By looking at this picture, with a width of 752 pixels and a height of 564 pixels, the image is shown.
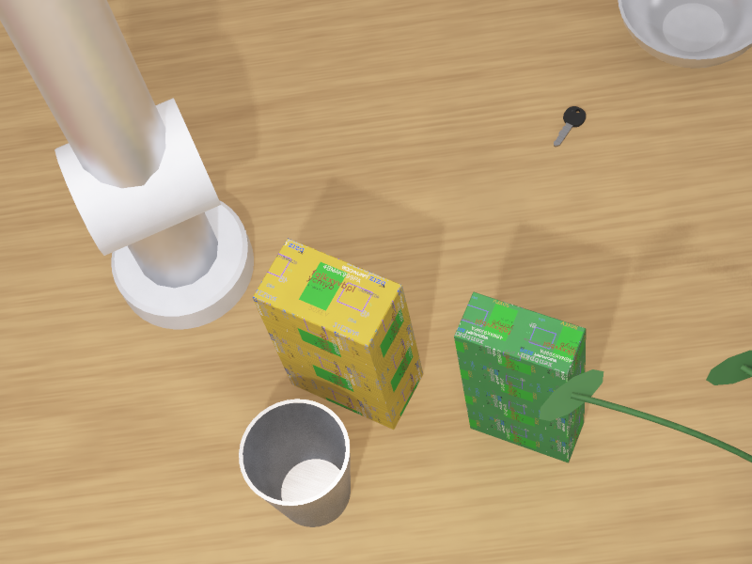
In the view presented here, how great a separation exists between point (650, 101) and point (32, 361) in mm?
606

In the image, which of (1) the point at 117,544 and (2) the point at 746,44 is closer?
(1) the point at 117,544

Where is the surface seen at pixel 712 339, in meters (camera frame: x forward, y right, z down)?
(1.202, 0.282, 0.048)

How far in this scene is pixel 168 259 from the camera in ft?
3.946

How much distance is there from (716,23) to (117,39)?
60.3cm

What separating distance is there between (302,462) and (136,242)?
8.98 inches

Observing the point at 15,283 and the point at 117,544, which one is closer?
the point at 117,544

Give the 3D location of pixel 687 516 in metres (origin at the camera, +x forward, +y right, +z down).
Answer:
(1.137, 0.247, 0.186)

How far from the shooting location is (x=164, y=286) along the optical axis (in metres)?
1.248

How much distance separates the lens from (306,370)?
1.174m

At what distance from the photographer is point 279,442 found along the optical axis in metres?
1.154

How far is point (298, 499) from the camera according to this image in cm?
117.9

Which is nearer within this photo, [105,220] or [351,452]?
[105,220]

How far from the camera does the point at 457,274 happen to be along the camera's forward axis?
1.258 metres

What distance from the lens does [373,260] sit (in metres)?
1.275

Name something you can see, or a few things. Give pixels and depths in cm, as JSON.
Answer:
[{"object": "box", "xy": [519, 373], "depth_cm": 103.9}]

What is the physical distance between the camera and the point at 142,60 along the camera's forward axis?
1.405 metres

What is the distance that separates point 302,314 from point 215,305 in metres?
0.197
